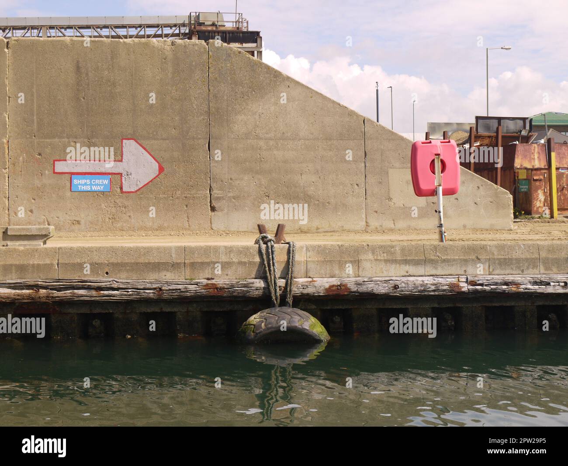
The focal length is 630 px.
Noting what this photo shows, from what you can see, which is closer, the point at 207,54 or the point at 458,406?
the point at 458,406

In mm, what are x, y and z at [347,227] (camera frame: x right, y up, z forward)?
(1584, 142, 15805)

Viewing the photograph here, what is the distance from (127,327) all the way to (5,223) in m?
5.90

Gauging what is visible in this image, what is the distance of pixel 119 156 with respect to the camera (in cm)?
1547

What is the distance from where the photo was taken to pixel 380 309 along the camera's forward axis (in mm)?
11805

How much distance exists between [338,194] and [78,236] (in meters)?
6.41

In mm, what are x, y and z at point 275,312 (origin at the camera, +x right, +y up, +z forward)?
(-135, -1323, 10609)

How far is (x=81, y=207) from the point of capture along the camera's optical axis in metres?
15.5

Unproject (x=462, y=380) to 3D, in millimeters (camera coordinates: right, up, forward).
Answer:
(2597, -2136, 9227)

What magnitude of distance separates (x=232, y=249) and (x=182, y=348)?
1915mm

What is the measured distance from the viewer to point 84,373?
377 inches

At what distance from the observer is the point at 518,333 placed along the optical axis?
11844 mm

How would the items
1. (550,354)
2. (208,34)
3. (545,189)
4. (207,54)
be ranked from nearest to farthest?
(550,354) → (207,54) → (545,189) → (208,34)

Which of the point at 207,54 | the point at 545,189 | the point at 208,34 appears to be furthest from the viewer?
the point at 208,34

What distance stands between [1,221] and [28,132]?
224 centimetres

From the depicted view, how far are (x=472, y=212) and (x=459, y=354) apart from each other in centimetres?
614

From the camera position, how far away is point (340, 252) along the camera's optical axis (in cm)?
1107

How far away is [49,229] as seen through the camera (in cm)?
1083

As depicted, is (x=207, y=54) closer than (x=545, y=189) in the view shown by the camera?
Yes

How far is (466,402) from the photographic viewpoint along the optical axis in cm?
823

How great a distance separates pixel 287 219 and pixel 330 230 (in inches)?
43.5

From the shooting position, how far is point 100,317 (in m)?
11.4

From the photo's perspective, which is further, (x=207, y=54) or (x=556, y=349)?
(x=207, y=54)
